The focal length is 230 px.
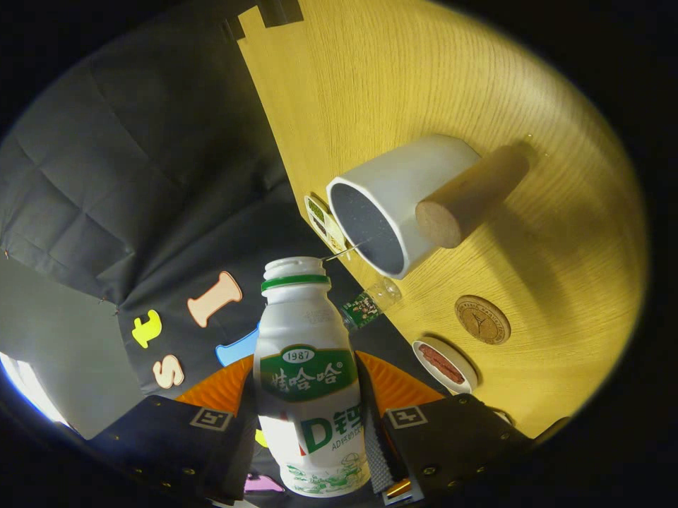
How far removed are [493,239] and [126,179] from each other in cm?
97.3

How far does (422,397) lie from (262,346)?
0.263ft

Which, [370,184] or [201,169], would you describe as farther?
[201,169]

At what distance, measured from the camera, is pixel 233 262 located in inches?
37.83

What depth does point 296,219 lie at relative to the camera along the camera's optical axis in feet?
3.40

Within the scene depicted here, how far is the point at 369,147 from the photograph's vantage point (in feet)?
0.71

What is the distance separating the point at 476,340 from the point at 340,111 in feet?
1.29

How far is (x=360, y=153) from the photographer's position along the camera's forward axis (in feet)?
0.78

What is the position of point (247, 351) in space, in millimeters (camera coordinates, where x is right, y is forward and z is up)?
(-341, 759, -429)

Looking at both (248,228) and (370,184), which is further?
(248,228)

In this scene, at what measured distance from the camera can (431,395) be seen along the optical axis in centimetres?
7.8

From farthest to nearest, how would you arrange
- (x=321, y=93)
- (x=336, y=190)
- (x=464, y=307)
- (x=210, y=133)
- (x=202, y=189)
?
(x=202, y=189), (x=210, y=133), (x=464, y=307), (x=321, y=93), (x=336, y=190)

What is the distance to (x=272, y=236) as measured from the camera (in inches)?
39.64

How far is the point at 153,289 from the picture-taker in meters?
0.89

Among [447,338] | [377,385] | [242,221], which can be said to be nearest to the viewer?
[377,385]

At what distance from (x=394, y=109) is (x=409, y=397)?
0.704 ft

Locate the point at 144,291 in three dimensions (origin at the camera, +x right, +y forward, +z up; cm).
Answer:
(-101.4, 88.3, -22.0)

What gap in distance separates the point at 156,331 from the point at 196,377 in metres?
0.36

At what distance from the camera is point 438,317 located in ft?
1.21

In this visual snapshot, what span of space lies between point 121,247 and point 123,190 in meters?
0.32

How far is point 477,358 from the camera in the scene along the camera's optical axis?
1.027ft

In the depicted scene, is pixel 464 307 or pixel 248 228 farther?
pixel 248 228

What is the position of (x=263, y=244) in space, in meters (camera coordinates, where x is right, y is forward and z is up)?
(-0.336, 0.991, 0.051)
